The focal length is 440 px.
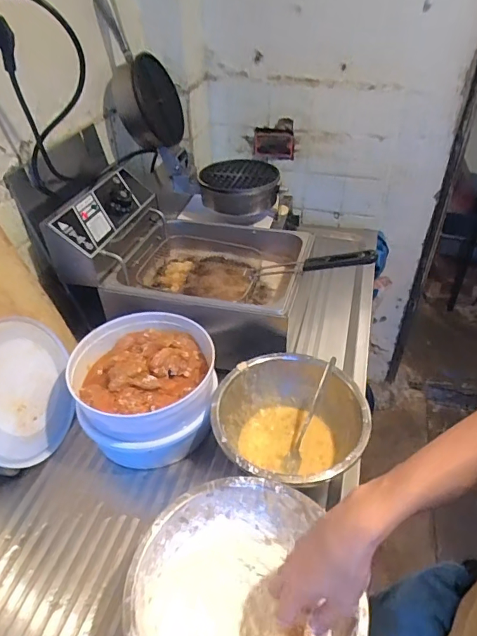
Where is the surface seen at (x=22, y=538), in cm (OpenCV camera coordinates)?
(-28.9, 29.5, 59.0)

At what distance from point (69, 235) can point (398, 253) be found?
1.018 m

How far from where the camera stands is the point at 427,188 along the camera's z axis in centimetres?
126.5

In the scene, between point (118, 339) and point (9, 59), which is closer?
point (9, 59)

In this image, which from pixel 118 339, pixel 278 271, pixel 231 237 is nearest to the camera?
pixel 118 339

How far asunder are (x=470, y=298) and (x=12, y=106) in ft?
7.251

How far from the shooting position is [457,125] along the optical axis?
112.2 centimetres

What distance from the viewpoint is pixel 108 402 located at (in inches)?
24.30

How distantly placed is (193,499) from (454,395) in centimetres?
160.0

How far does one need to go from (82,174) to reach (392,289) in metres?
1.016

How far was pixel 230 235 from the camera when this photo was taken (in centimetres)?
88.1

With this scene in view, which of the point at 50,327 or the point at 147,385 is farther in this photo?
the point at 50,327

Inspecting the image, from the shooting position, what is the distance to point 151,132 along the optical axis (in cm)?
89.9

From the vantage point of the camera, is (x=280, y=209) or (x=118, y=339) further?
(x=280, y=209)

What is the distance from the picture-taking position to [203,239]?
2.938ft

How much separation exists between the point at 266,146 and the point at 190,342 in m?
0.752

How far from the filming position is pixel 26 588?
0.545 m

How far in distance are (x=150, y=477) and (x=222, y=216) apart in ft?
1.950

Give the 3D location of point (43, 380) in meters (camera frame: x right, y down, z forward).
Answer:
(-0.301, 0.096, 0.680)

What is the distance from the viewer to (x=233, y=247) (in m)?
0.899

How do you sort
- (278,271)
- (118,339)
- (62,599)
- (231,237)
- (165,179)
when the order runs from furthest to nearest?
(165,179) → (231,237) → (278,271) → (118,339) → (62,599)

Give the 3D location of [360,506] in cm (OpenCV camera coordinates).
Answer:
(11.0, 16.9, 39.6)

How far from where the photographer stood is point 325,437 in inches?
27.00
